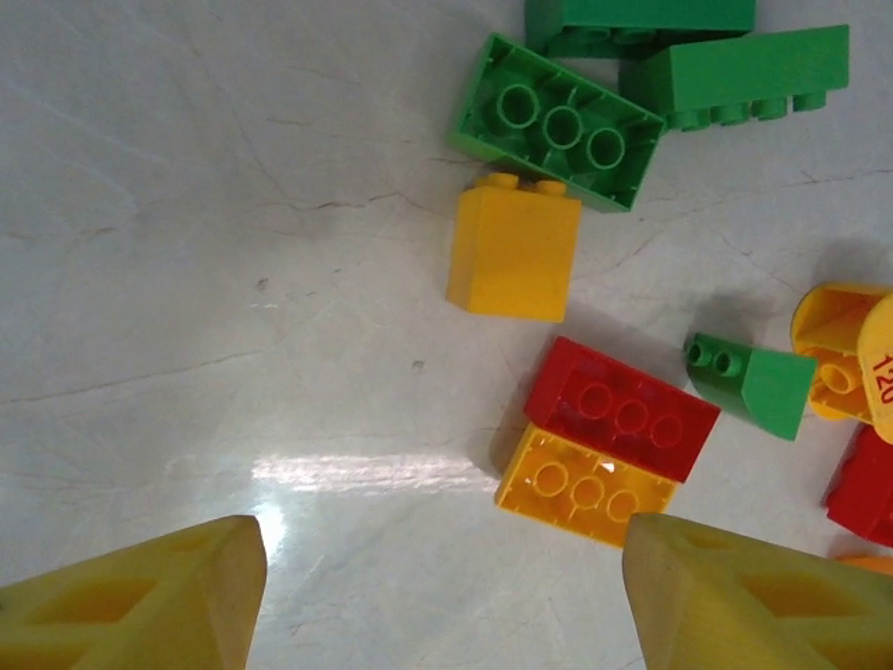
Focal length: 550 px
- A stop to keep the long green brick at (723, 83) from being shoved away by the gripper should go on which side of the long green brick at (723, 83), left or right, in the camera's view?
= right
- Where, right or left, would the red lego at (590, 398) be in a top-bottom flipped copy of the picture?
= right
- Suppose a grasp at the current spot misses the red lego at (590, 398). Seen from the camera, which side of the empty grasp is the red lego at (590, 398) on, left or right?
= right
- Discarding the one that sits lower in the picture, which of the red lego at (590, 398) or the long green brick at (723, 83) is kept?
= the long green brick
